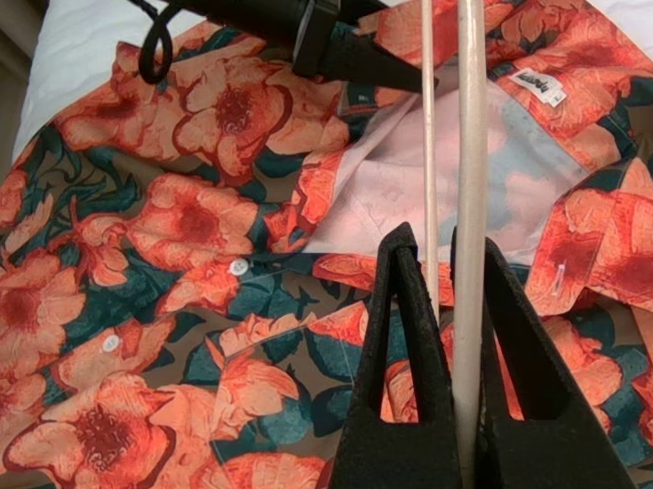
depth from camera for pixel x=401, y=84 It's 37.4cm away.
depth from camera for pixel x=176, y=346 It's 34.8cm away.
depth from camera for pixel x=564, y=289 It's 26.8cm away.
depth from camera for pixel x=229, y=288 It's 36.3cm away.
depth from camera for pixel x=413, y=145 It's 37.1cm away.
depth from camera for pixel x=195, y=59 It's 46.9cm away.
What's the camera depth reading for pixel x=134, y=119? About 49.7cm.
